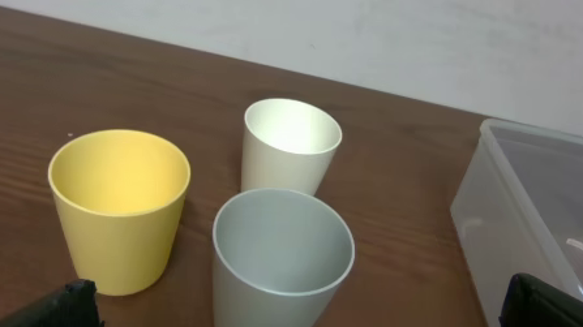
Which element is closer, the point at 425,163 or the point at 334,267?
the point at 334,267

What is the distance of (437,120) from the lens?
0.58 m

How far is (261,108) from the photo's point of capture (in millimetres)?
331

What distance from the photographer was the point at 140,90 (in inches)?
18.47

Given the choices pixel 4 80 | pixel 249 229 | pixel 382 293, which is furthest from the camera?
pixel 4 80

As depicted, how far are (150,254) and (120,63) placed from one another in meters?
0.34

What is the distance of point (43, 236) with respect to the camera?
0.957 feet

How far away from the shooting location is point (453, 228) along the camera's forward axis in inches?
15.65

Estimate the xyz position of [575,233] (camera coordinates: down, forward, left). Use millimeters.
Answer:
(70, 421, -284)

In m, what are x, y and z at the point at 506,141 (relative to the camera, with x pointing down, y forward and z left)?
(-0.020, 0.370, -0.189)

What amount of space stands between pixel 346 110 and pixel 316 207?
0.31 m

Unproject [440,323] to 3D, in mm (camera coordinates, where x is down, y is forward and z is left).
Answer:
(116, 308, -107)

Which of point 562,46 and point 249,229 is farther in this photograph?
point 562,46

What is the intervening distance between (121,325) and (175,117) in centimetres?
23.8

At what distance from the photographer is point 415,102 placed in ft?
2.00

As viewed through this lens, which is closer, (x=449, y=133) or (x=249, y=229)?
(x=249, y=229)

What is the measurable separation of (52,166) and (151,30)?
39.0 centimetres

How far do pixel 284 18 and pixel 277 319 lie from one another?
432mm

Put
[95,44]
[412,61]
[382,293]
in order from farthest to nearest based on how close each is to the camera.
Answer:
[412,61] > [95,44] > [382,293]

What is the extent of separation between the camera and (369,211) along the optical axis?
391 millimetres

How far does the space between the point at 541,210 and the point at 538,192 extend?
2.3 cm

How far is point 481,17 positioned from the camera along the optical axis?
53.7cm

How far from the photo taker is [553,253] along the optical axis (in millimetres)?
233
